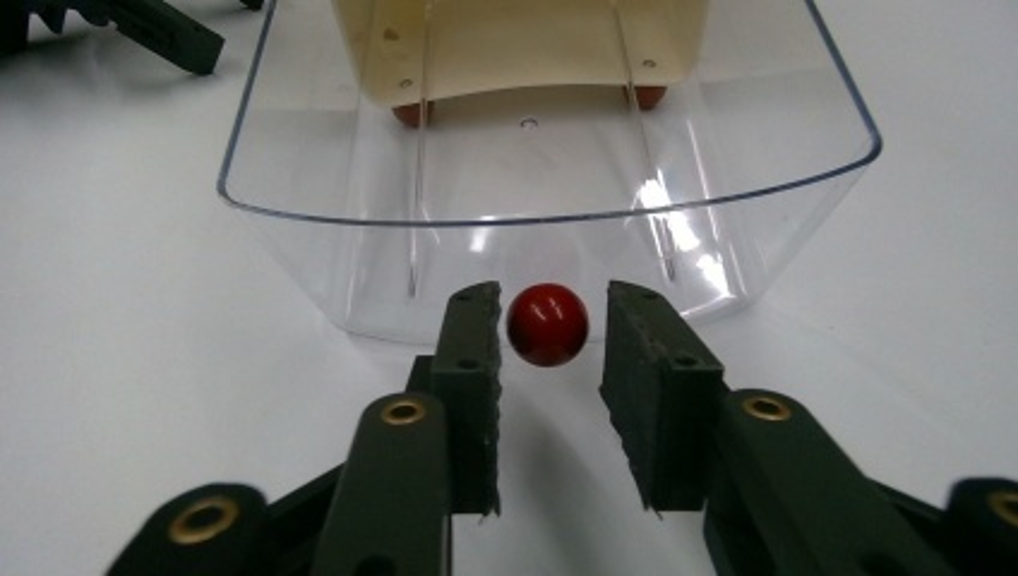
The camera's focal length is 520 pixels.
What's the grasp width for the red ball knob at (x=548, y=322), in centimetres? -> Probably around 1.4 cm.
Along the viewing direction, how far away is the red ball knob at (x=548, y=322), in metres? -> Depth: 0.089 m.
